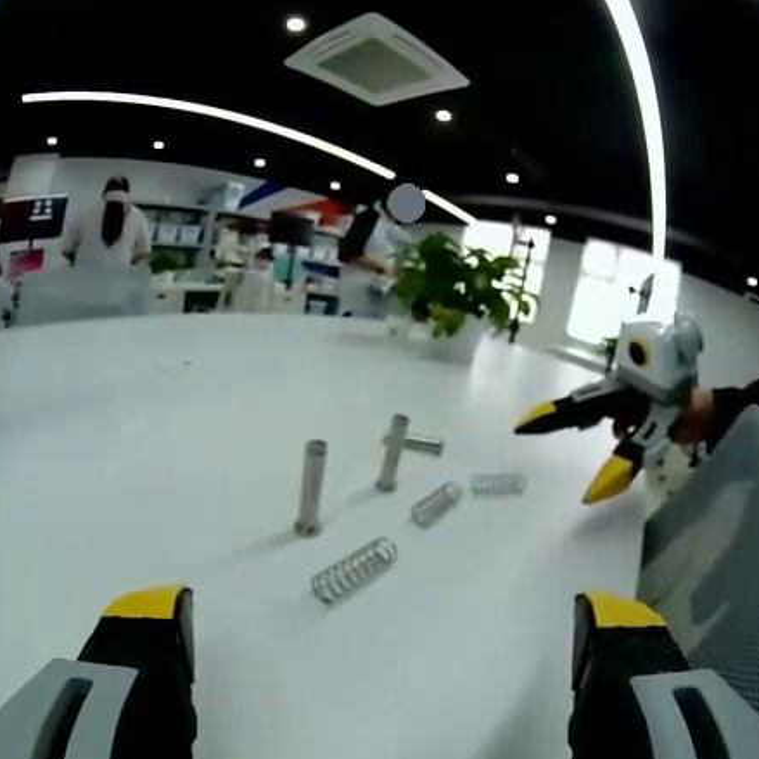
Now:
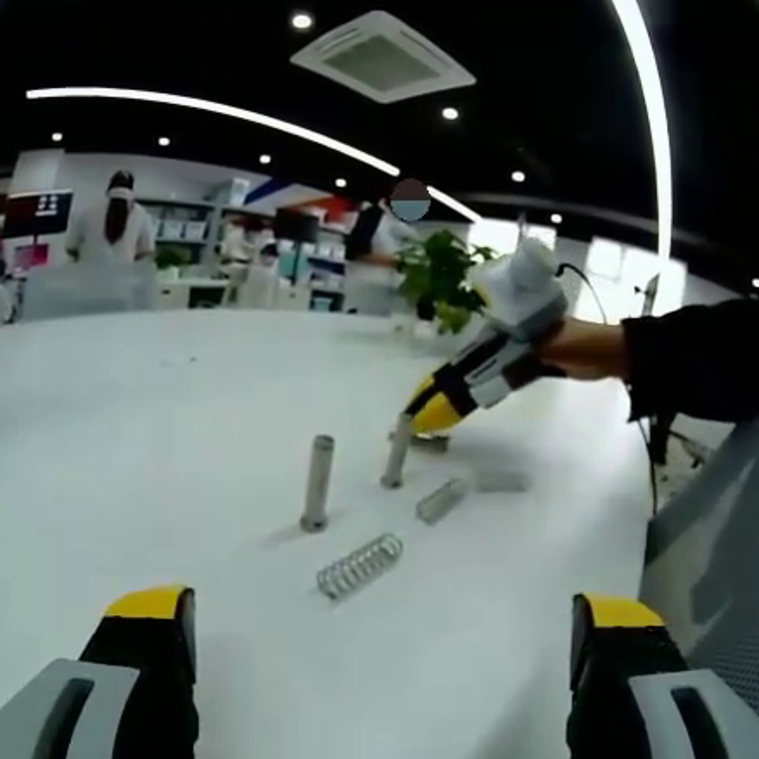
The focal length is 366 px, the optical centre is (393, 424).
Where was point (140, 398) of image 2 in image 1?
[135, 403]
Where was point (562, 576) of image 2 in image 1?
[558, 580]
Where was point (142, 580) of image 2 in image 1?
[139, 581]
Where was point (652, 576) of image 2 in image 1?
[649, 578]
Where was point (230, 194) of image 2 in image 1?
[225, 198]
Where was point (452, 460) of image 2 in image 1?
[446, 464]
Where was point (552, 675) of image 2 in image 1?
[552, 678]
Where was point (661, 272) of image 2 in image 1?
[656, 272]
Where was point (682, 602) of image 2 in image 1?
[680, 603]
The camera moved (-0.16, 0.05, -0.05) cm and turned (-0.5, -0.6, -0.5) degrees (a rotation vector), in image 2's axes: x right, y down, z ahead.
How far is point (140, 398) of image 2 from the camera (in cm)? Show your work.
In image 1: (135, 403)
Lens distortion: too large to triangulate
Depth by eye ≈ 32.6 cm
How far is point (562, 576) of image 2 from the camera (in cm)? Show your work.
In image 1: (558, 580)
Lens distortion: too large to triangulate
Depth by eye ≈ 20.8 cm
